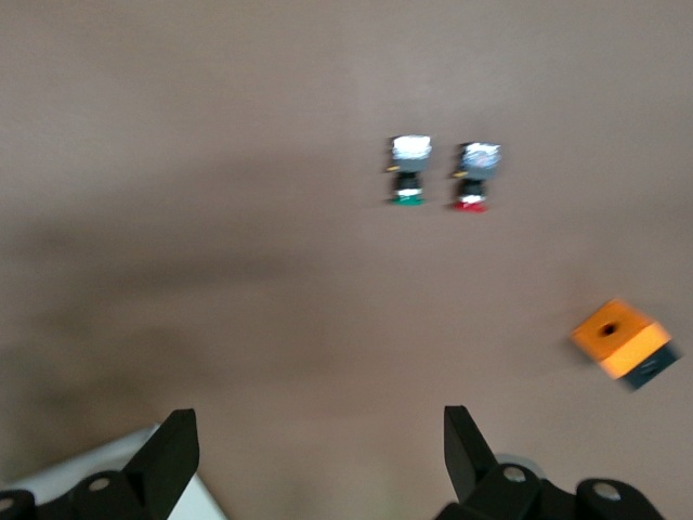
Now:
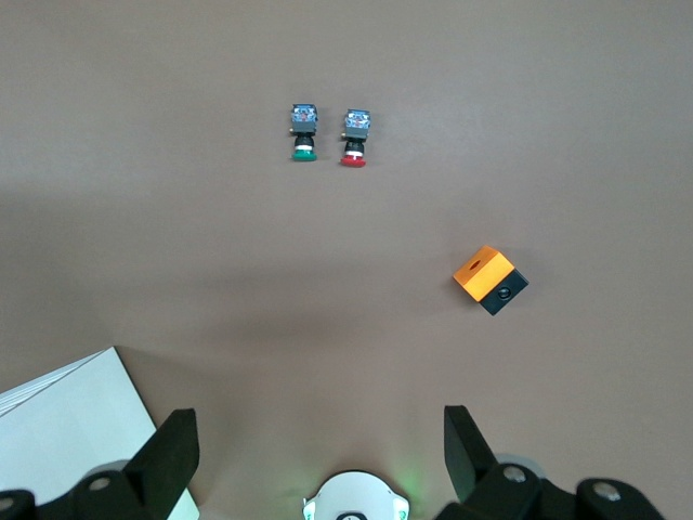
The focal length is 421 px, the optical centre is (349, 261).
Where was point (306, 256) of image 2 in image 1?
[400, 316]
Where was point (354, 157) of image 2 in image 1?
[469, 202]
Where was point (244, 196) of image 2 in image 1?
[323, 248]
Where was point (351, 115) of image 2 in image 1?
[471, 151]
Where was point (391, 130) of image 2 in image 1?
[515, 165]
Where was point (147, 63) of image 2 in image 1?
[192, 76]
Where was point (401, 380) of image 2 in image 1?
[500, 444]
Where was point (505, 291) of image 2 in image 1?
[652, 366]
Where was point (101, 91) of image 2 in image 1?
[128, 115]
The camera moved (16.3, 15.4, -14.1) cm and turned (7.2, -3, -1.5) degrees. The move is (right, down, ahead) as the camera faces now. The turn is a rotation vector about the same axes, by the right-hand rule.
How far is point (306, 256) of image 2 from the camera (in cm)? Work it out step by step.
Match in image 1: (400, 316)
Lens distortion: small
Corrected for the turn = (400, 316) rotated by (-7.2, 3, 1.5) degrees = (422, 373)
Disparity in y = 373 - 256 = 117 px
Pixels from centre = 373 - 261 = 112 px
Depth = (focal length × move down - pixels from centre × move ahead) / disparity = (421 × 15.4 - 112 × (-14.1)) / 117 = (6483.4 - (-1579.2)) / 117 = 8062.6 / 117 = 68.9 cm
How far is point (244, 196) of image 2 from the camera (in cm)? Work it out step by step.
Match in image 1: (323, 248)
Lens distortion: small
Corrected for the turn = (323, 248) rotated by (-7.2, 3, 1.5) degrees = (345, 301)
Disparity in y = 301 - 196 = 105 px
Pixels from centre = 301 - 261 = 40 px
Depth = (focal length × move down - pixels from centre × move ahead) / disparity = (421 × 15.4 - 40 × (-14.1)) / 105 = (6483.4 - (-564)) / 105 = 7047.4 / 105 = 67.1 cm
